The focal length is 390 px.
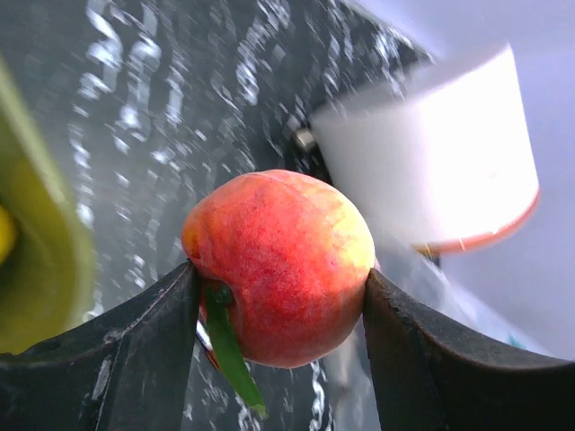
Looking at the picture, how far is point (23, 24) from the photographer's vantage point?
1.056ft

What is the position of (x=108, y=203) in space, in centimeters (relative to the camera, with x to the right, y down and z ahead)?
(-17.2, -1.2, 37.1)

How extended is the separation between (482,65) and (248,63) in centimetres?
26.4

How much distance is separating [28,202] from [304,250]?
0.608 feet

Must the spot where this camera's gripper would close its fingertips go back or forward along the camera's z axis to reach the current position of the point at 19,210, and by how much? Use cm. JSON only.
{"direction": "forward", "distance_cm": 9.4}

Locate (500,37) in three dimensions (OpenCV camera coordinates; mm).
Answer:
(408, -341, 738)

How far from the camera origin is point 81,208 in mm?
355

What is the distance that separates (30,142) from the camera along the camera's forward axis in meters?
0.185

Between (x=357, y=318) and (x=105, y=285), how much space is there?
0.313m

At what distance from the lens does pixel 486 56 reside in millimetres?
407

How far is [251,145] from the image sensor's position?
0.488 m

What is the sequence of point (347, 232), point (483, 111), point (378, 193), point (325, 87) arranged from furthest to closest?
point (325, 87) → point (378, 193) → point (483, 111) → point (347, 232)

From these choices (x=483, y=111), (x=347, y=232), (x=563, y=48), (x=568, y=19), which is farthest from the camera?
(x=563, y=48)

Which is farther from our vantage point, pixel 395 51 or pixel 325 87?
pixel 395 51

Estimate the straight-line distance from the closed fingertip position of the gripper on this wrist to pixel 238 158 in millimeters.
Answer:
343

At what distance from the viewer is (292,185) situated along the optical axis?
133mm

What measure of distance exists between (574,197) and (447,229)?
0.463 metres

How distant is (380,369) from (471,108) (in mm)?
345

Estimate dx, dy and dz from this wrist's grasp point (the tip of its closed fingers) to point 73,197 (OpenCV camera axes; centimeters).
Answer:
(-19.2, -3.7, 20.1)

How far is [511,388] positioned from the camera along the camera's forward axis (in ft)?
0.153

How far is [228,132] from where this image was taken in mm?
464

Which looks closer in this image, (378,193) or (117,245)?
(117,245)

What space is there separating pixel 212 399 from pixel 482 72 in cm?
45.8

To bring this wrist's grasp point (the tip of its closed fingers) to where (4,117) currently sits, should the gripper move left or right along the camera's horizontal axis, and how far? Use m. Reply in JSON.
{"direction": "left", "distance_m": 0.130}

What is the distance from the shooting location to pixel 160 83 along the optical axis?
1.325 feet

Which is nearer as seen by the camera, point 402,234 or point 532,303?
point 402,234

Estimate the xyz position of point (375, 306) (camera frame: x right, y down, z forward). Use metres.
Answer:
(0.025, 0.026, 0.110)
